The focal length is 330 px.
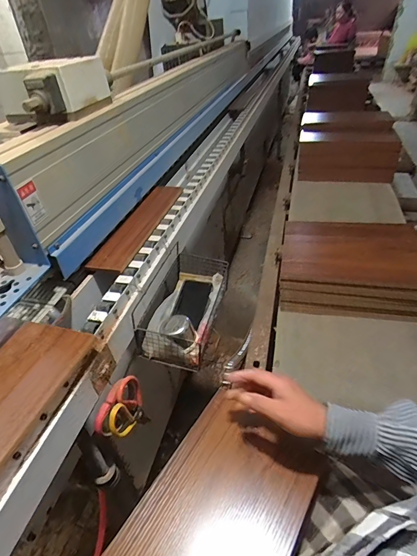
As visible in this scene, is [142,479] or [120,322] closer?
[120,322]

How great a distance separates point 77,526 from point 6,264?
40.37 inches

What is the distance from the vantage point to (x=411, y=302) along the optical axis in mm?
772

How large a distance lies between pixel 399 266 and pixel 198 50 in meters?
1.232

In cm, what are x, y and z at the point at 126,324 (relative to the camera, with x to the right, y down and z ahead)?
(-15.3, 8.6, 61.4)

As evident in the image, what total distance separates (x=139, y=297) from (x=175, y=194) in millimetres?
380

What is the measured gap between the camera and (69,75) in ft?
1.962

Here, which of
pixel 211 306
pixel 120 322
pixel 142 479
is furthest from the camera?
pixel 142 479

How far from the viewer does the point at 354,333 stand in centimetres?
83.1

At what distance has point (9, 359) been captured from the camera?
48.7 cm

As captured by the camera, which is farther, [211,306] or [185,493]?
[211,306]

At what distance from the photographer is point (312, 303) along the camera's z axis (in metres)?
0.834

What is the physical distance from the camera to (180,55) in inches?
55.49

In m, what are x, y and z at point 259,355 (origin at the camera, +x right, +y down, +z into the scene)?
(0.133, 0.201, 0.861)

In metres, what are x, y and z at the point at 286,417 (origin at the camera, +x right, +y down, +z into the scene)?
(0.098, 0.177, 0.420)

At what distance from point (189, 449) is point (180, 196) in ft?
2.111

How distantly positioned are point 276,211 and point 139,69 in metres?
0.978

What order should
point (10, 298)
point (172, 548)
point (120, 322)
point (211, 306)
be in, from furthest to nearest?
point (211, 306) > point (120, 322) > point (10, 298) > point (172, 548)

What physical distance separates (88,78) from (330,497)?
0.838 meters

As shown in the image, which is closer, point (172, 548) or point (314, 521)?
point (172, 548)

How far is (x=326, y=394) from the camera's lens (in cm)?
68.0

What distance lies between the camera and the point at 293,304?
0.848 metres

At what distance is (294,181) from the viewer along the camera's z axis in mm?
1553
